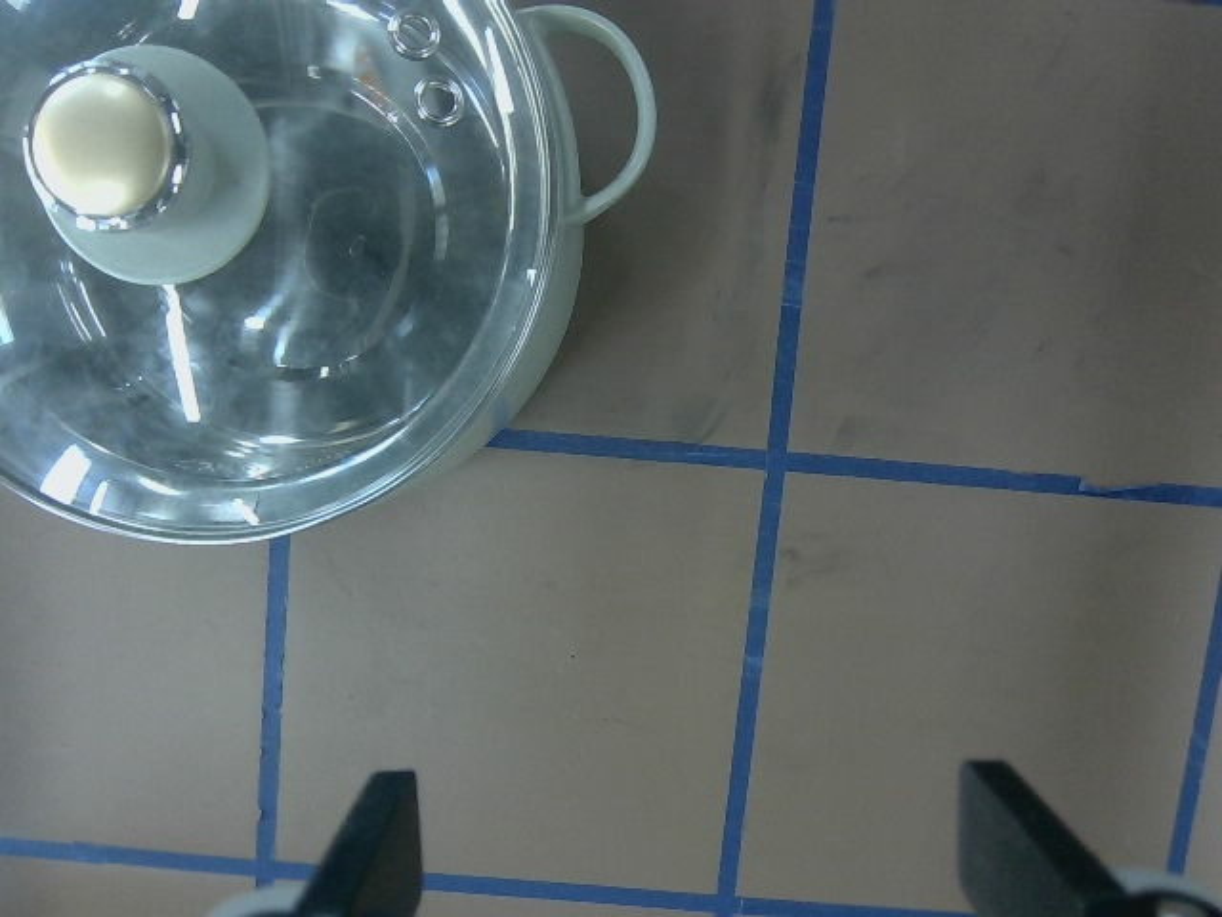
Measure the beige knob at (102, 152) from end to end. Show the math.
Real size ≈ 3.7 cm
Edges: (102, 73), (102, 216)
Size in pixels = 216 - 73 = 143 px
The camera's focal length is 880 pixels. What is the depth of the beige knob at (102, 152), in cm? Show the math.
Distance from the camera = focal length × real size / size in pixels = 880 × 3.7 / 143 = 22.8 cm
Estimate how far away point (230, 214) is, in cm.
26.0
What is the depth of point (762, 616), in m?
0.45
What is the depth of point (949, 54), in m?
0.42
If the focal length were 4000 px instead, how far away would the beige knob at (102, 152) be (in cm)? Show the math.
Distance from the camera = focal length × real size / size in pixels = 4000 × 3.7 / 143 = 103.5 cm
